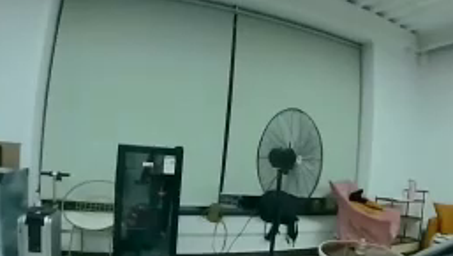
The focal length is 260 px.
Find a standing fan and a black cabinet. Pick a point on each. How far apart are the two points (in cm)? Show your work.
Standing fan: at (286, 159), depth ≈ 205.5 cm
Black cabinet: at (148, 219), depth ≈ 154.8 cm
Offset across the image ≈ 105.0 cm
Depth offset = 205.5 − 154.8 = 50.7 cm
Distance = √(offset across the image² + depth offset²) = √(105.0² + 50.7²) = 116.6 cm
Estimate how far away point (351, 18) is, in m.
2.71
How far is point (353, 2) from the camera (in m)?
2.66
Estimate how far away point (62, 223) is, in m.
2.11
